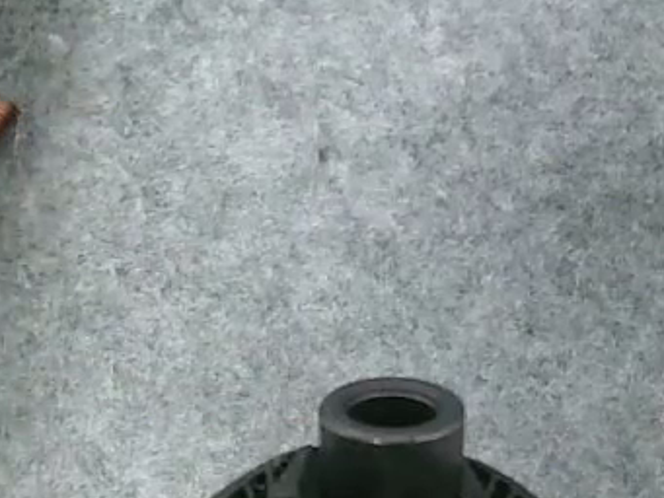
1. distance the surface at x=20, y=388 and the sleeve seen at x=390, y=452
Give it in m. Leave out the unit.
0.19
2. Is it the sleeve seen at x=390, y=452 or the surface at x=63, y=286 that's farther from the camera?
surface at x=63, y=286
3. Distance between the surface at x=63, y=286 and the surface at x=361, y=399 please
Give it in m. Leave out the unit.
0.18
